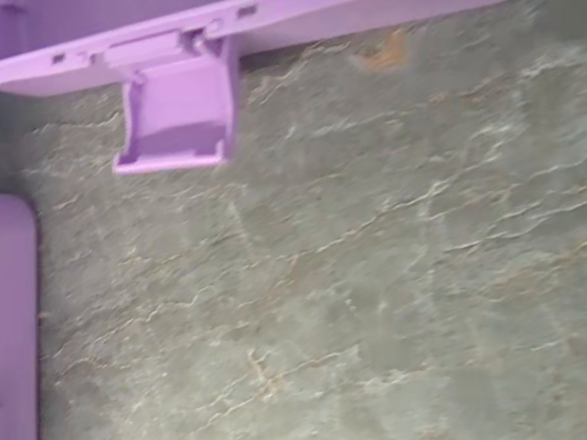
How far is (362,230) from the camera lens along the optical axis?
0.817 ft

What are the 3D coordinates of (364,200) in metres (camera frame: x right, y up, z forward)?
(0.026, 0.007, 0.249)

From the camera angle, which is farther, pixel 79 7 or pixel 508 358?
pixel 79 7

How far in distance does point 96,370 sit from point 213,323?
77mm

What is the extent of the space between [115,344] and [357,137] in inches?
6.15

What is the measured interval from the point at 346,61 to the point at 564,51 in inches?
2.93

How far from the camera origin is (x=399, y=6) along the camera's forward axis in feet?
0.704

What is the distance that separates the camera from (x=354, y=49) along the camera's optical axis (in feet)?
0.814

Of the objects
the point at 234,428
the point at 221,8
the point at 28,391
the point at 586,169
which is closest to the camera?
the point at 221,8

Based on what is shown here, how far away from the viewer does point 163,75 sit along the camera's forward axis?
0.716ft

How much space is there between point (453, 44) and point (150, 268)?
161 millimetres

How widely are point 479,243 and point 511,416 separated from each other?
62 mm

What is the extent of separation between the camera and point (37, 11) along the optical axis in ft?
0.959

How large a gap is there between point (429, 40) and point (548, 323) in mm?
108

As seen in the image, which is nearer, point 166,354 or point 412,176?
point 412,176

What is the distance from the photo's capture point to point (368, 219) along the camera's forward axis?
0.248m

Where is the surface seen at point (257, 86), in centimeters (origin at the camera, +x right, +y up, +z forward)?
(-1.8, 5.6, 26.0)

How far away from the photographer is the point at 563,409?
23.1 centimetres

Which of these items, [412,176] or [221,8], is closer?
[221,8]

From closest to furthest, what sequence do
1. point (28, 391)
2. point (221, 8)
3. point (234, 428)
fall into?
point (221, 8) < point (234, 428) < point (28, 391)

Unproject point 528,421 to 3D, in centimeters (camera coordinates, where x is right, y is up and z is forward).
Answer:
(8.3, -7.1, 23.4)

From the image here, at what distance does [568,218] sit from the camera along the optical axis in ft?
0.751

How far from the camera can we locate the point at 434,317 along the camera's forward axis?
9.53 inches
